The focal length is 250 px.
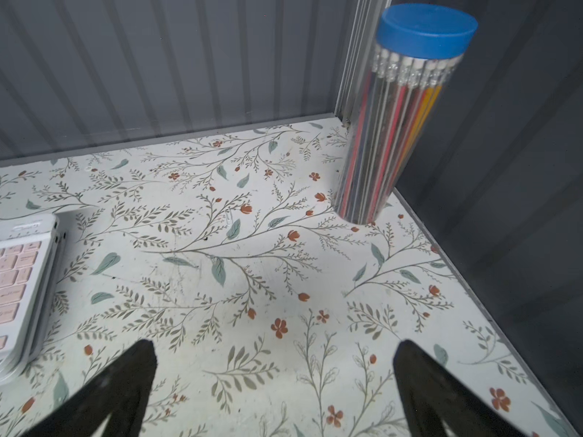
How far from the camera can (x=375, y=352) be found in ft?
0.795

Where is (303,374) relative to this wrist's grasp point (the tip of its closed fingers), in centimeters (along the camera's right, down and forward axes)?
(1.5, 8.2, 12.9)

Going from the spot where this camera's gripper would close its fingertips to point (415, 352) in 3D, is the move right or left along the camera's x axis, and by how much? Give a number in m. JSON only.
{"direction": "right", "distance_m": 0.047}

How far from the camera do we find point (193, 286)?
0.865ft

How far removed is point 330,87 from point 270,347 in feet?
1.417

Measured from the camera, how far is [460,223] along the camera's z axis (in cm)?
31.0

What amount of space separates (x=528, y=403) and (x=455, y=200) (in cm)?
19.0

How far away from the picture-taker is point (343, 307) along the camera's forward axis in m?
0.265

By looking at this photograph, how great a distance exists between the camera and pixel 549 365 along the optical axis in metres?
0.251

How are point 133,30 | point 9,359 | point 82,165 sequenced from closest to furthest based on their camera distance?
point 9,359, point 133,30, point 82,165

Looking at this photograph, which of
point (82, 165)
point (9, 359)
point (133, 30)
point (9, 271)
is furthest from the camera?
point (82, 165)

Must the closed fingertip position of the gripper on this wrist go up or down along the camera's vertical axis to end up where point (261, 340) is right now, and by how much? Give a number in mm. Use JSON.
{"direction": "down", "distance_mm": 61}

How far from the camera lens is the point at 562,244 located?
22.9 cm

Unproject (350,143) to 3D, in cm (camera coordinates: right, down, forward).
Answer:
(6.4, -7.7, 27.2)

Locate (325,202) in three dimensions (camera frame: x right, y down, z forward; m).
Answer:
(0.047, -0.022, 0.352)

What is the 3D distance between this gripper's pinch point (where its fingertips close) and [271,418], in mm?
150

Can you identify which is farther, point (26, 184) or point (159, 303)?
point (26, 184)

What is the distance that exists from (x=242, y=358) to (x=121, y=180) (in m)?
0.295

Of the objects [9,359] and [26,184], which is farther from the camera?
[26,184]

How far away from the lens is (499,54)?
0.242 m

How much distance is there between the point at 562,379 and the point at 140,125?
0.603 meters

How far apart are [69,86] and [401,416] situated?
21.43 inches

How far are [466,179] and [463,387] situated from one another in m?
0.283

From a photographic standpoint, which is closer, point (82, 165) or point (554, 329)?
point (554, 329)

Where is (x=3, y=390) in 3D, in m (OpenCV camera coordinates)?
(-0.246, 0.137, 0.196)

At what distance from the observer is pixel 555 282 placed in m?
0.238

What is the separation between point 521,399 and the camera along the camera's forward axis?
232 mm
